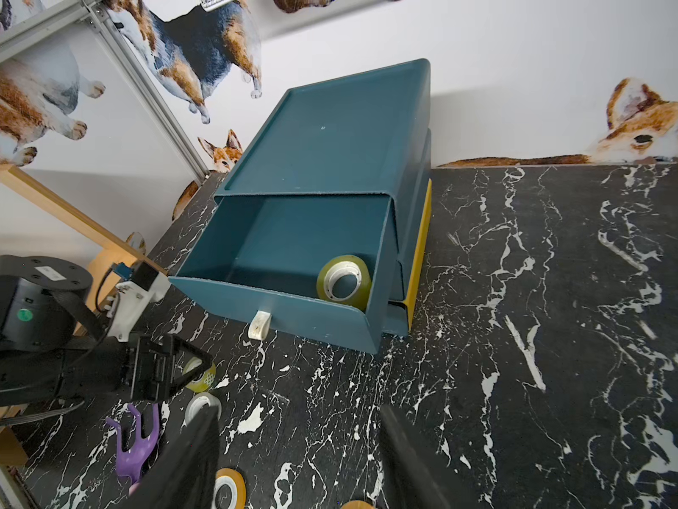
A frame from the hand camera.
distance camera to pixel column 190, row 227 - 26.4 inches
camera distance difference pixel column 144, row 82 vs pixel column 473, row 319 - 10.5 inches
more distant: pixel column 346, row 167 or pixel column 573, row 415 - pixel column 573, row 415
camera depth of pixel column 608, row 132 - 18.6 inches
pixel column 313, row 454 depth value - 12.9 inches
